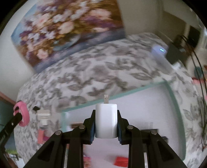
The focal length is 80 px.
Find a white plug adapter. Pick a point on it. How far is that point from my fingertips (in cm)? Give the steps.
Where the fingertips would meet: at (105, 112), depth: about 12.9 cm
White plug adapter: at (106, 121), depth: about 8.4 cm
Forward = object depth - fingertip depth = 8.4 - 12.9 = -4.5 cm
Right of the fingertips: about 0.0 cm
Down from the fingertips: about -0.3 cm
Distance = sqrt(forward^2 + right^2 + down^2) = sqrt((-4.5)^2 + 0.0^2 + (-0.3)^2) = 4.5 cm
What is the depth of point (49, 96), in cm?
26.9
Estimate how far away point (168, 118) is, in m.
0.142
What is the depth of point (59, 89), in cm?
26.8
